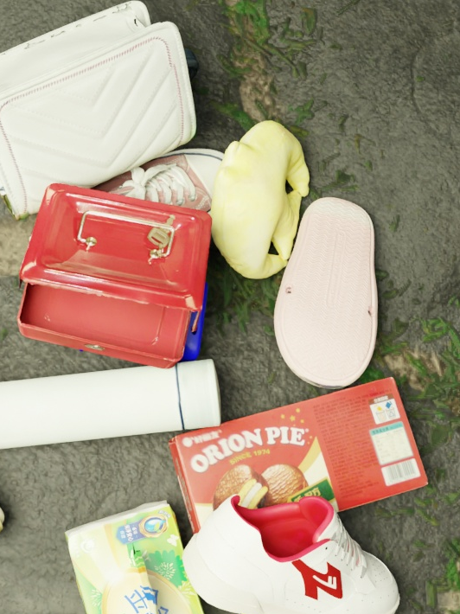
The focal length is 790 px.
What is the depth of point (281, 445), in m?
0.768
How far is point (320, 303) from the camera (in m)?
0.815
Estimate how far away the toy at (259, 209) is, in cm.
82.8
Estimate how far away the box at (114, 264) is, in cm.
72.0
